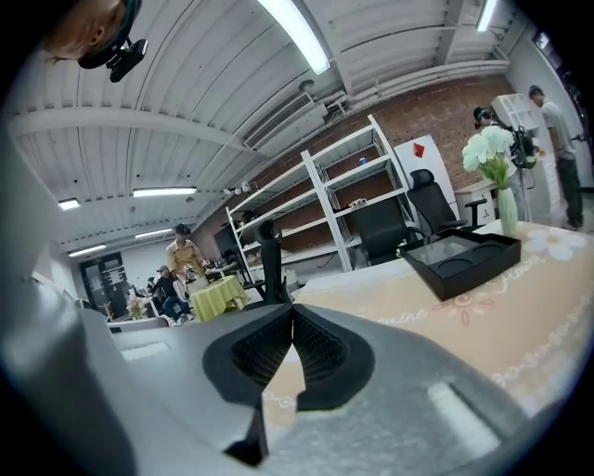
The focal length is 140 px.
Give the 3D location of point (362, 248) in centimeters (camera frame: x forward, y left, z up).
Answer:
(114.6, -60.4, -12.3)

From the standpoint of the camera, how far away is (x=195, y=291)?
1526 mm

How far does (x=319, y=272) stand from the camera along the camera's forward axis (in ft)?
8.037

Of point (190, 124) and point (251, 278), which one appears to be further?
point (251, 278)

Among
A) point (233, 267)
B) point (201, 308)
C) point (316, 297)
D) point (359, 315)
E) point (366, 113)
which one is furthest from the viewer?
point (233, 267)

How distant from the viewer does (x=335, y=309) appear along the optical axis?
307mm

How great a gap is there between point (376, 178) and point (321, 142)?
3.777 ft

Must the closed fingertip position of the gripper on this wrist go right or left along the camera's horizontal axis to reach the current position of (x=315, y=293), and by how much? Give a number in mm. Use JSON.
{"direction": "right", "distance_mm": 78}

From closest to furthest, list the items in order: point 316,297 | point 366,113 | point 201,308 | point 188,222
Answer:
point 316,297
point 201,308
point 366,113
point 188,222

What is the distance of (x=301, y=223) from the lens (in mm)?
2722

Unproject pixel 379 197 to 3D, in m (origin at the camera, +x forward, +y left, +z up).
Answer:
(1.474, -1.013, 0.435)

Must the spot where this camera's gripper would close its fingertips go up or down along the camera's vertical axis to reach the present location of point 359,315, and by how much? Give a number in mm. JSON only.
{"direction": "down", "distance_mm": 115}

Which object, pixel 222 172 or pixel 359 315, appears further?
pixel 222 172

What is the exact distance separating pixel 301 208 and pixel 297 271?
1291 millimetres

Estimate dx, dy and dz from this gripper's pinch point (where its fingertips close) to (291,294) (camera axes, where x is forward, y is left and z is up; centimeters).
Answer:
(187.0, 1.2, -82.9)

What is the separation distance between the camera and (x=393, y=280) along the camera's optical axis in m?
0.311

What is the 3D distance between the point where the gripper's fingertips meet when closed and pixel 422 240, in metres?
0.557

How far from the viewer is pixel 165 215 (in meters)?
3.358

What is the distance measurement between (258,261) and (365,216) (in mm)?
2172

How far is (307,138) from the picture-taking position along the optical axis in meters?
2.208

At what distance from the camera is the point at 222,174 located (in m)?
2.981

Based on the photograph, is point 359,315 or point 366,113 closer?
point 359,315

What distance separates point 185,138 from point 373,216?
108.86 inches

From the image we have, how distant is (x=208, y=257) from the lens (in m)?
4.935

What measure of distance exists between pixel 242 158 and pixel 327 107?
1.960 meters

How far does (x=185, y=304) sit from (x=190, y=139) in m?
3.058

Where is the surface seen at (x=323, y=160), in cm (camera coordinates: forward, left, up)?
(192.8, -45.2, 110.7)
